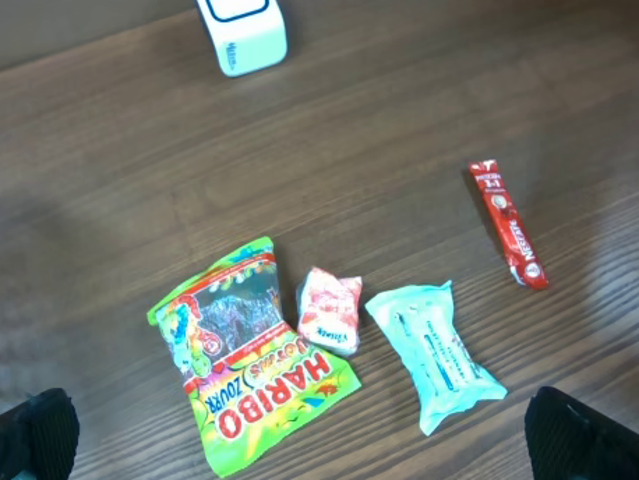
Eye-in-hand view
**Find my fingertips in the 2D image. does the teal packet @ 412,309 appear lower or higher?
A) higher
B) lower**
A)

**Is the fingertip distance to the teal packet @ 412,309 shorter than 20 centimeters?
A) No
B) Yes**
A)

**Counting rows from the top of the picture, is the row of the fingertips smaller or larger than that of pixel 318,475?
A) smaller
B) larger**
A)

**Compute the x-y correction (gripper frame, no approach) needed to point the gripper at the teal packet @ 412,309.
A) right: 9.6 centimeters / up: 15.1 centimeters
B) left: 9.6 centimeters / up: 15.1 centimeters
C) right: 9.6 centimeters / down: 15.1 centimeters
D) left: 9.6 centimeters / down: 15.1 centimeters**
C)

